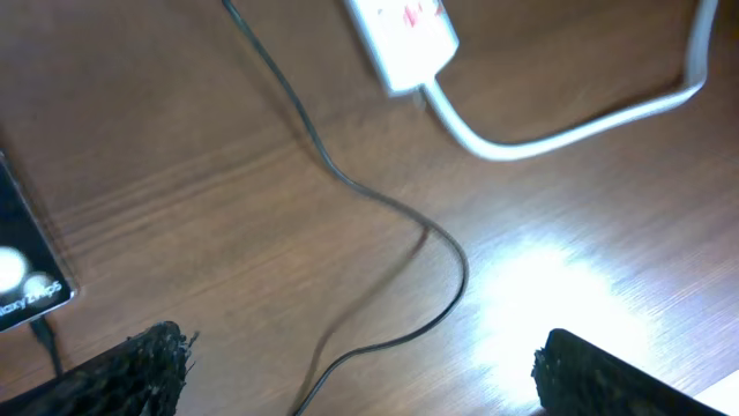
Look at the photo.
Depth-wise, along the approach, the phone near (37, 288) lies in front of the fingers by 6.4 inches.
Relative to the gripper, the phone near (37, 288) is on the left.
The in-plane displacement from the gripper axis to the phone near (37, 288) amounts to 10.1 inches left and 4.2 inches down.
